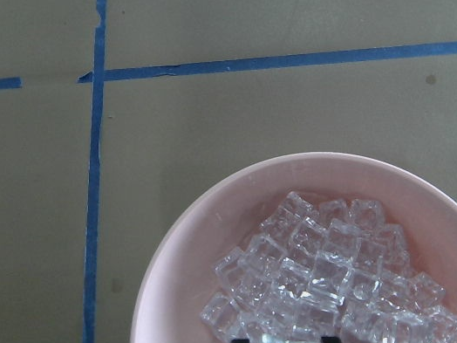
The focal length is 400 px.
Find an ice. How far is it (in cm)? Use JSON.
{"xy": [307, 236], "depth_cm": 26.8}
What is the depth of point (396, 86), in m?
0.324
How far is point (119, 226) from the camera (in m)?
0.327
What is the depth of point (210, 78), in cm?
34.2
